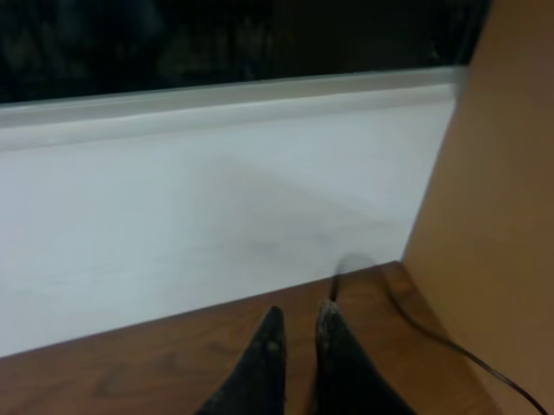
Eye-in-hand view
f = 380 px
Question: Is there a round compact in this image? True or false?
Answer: False

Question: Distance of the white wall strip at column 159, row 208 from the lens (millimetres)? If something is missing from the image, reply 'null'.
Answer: 485 millimeters

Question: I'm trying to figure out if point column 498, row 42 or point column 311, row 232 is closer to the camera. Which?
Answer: Point column 498, row 42

